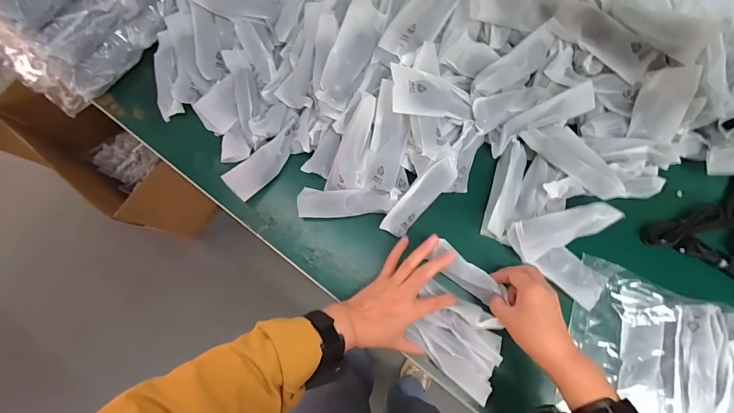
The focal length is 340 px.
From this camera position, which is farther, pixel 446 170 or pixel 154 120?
pixel 154 120

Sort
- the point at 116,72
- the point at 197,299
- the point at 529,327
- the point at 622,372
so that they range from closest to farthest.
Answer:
1. the point at 529,327
2. the point at 622,372
3. the point at 116,72
4. the point at 197,299

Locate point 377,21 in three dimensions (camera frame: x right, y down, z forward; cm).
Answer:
(1.4, -26.0, 48.1)

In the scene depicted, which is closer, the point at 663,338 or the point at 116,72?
the point at 663,338

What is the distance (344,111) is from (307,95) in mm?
72

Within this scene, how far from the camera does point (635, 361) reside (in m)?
0.445

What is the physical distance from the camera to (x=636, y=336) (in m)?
0.458

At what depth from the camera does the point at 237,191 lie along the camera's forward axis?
508 millimetres

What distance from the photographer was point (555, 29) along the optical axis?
0.464 m

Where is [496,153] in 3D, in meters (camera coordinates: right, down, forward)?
(0.194, -0.079, 0.511)

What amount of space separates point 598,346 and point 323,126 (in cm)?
48.8

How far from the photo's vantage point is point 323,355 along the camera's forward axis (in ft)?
1.258

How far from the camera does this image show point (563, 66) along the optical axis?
0.490 metres

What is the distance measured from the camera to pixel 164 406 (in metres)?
0.260

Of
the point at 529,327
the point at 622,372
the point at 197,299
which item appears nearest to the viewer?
the point at 529,327

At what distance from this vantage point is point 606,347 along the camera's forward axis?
1.492 feet

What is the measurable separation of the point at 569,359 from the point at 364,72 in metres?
0.428

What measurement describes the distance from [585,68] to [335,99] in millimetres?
351

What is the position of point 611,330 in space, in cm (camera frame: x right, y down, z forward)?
(33.3, 16.9, 46.5)

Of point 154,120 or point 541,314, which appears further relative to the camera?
point 154,120

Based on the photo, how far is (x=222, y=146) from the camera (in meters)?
0.523

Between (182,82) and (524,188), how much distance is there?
0.553 m

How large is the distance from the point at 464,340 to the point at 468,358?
0.069 ft
